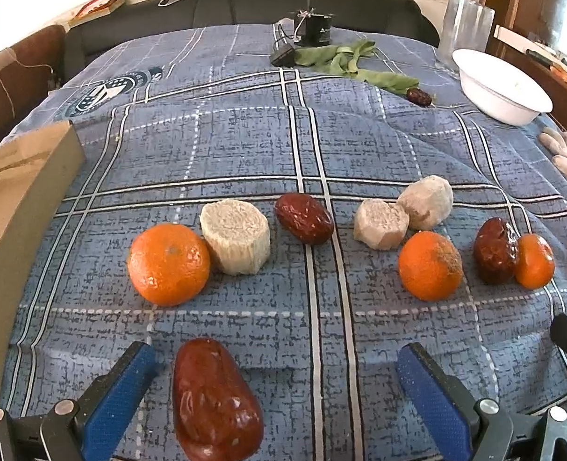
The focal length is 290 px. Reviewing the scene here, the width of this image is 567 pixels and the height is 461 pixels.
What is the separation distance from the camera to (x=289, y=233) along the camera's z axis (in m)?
0.147

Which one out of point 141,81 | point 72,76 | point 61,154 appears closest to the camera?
point 61,154

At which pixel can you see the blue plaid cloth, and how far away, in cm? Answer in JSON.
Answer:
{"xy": [231, 142], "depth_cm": 19.6}

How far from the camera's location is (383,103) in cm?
22.5

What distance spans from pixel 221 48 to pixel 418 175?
0.361 meters

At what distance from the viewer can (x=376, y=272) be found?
0.132 metres

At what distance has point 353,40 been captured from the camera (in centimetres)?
41.1

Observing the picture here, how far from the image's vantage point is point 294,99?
0.241 m

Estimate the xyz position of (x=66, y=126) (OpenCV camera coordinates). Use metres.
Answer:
(-0.166, -0.087, 0.167)

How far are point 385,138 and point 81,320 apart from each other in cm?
22.0

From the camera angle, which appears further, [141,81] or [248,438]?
[141,81]

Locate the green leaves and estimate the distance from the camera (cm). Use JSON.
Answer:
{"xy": [353, 62], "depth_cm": 31.4}

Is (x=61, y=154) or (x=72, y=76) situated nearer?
(x=61, y=154)

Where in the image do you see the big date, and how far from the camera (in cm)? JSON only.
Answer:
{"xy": [215, 404], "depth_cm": 7.4}

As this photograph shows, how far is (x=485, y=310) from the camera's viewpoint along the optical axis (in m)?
0.118

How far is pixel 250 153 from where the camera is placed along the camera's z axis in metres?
0.190

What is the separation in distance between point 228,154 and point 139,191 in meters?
0.064

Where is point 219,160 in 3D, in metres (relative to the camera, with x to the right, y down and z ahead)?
(-0.042, -0.048, 0.186)

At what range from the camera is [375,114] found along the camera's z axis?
0.750ft

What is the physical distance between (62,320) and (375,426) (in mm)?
153
